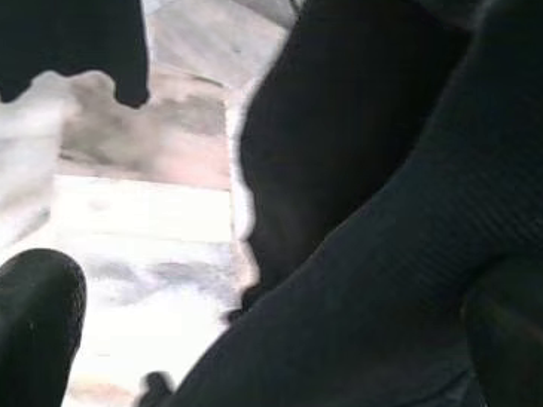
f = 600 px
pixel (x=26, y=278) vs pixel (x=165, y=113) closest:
pixel (x=26, y=278)
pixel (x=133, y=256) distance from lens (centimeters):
88.2
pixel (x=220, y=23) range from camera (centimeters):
122.9
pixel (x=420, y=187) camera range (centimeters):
9.7
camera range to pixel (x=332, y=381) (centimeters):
10.9
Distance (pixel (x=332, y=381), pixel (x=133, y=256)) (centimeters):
80.6
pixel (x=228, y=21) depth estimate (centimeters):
123.3
